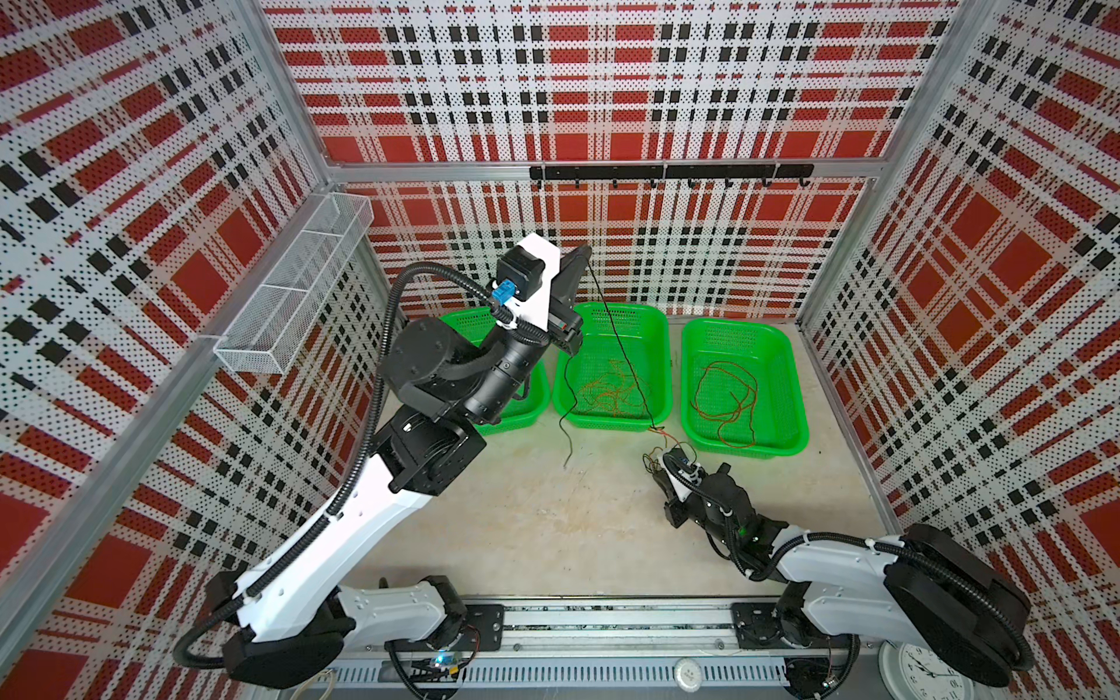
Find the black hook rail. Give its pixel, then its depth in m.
(578, 174), 0.897 m
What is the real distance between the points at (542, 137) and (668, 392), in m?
0.603
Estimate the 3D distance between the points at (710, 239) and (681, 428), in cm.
49.6
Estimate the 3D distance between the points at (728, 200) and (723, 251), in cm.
14.9
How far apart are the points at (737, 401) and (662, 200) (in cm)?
51.4
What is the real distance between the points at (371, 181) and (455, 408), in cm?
80.0
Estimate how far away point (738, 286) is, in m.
1.208
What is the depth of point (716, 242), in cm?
109.7
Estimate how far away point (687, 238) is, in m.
1.084
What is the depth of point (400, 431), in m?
0.404
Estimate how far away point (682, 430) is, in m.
0.914
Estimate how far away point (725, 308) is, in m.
1.262
